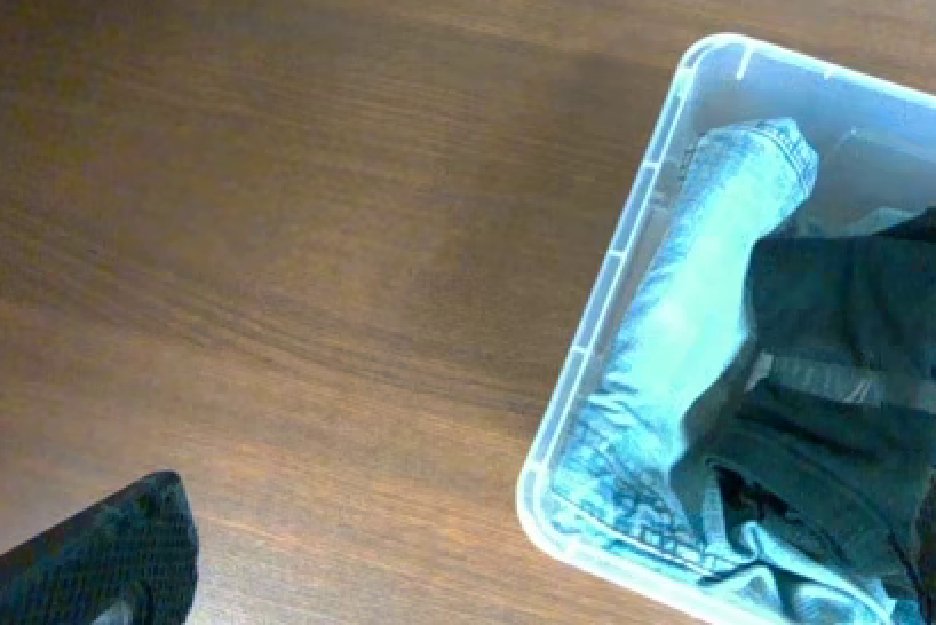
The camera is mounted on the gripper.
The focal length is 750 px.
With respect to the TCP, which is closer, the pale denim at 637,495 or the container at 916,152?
The pale denim
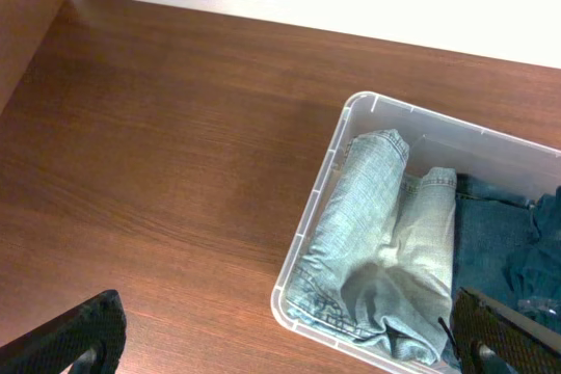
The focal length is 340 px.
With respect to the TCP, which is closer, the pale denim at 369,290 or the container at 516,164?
The pale denim
